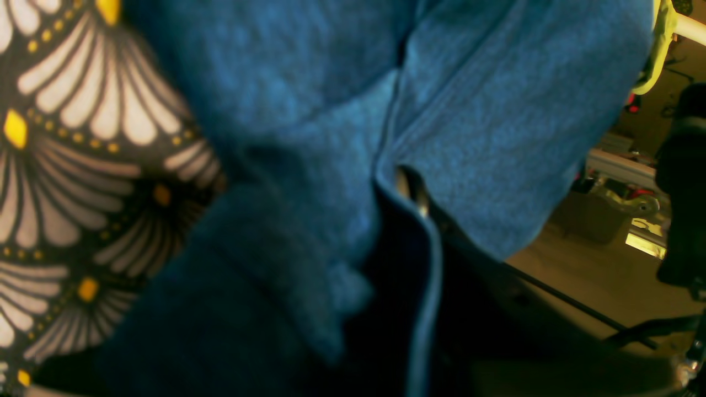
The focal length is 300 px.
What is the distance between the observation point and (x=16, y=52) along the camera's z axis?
0.041 m

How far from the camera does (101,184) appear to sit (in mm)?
57

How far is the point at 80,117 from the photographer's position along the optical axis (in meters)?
0.051

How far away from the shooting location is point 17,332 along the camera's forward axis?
0.056 meters

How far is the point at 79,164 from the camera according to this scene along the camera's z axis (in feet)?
0.176
